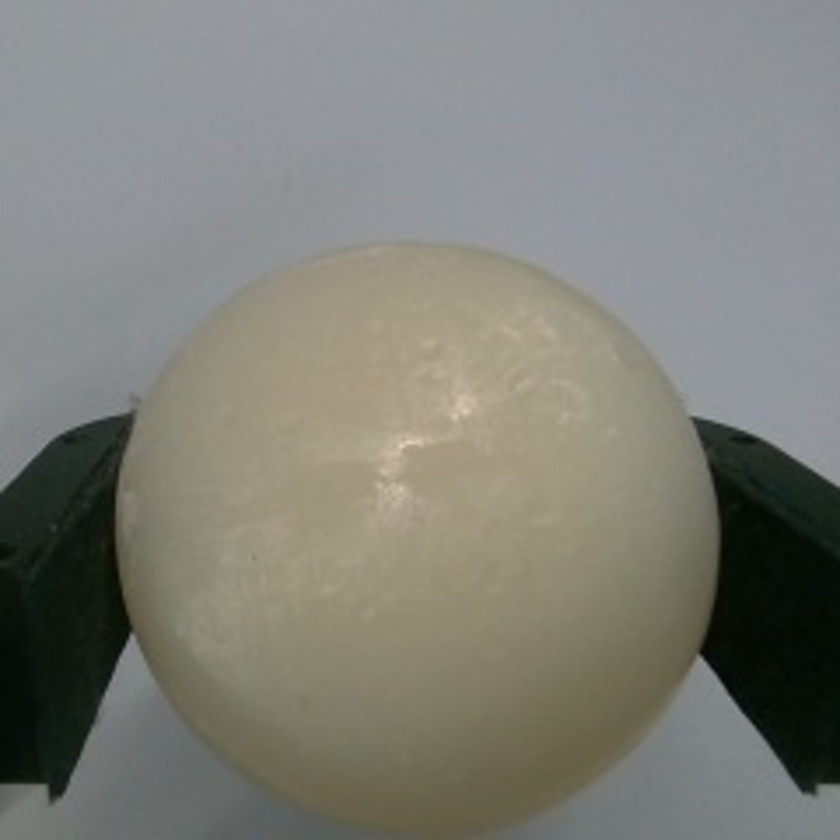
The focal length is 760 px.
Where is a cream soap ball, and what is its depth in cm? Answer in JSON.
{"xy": [418, 530], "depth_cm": 6.7}
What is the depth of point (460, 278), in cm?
7.9
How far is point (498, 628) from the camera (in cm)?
6.5
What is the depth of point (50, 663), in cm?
6.8
